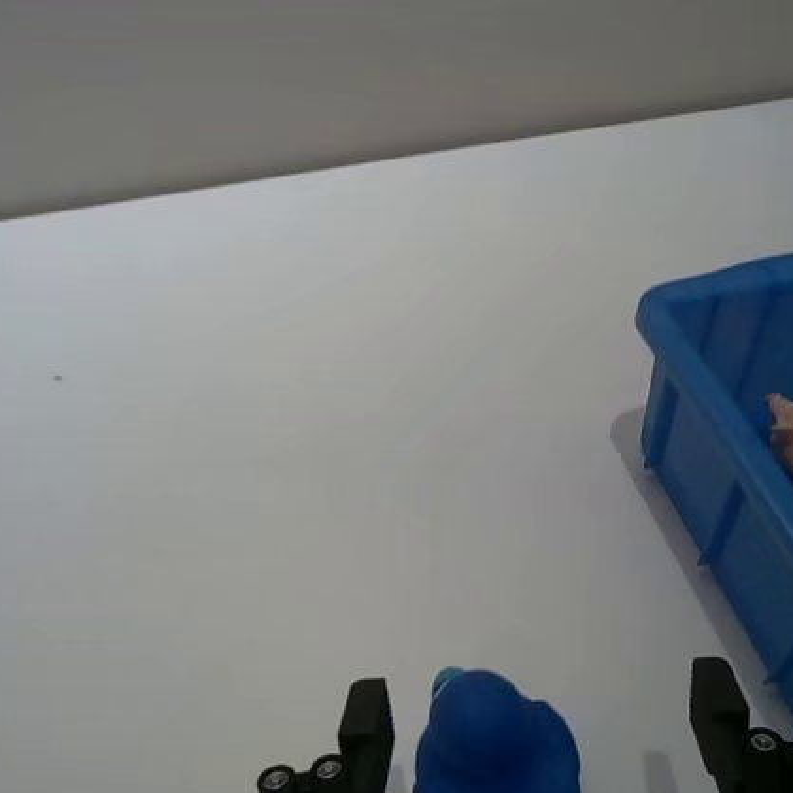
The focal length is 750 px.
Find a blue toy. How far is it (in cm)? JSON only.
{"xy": [497, 759], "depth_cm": 17.3}
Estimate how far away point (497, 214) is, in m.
0.39
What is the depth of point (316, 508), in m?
0.26
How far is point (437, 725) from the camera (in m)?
0.18
